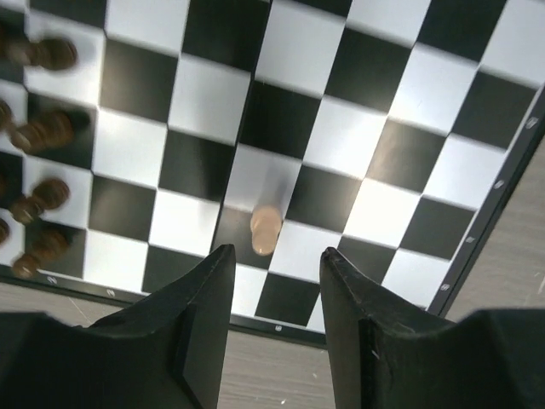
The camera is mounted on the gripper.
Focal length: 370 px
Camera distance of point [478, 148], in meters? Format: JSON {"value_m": 0.174}
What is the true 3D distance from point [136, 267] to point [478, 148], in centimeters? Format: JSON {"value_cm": 18.4}
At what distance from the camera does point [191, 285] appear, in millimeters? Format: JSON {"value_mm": 98}
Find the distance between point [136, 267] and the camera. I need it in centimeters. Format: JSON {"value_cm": 19.9}
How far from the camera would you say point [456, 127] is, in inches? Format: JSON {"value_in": 6.7}
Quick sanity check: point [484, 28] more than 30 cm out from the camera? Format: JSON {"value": false}
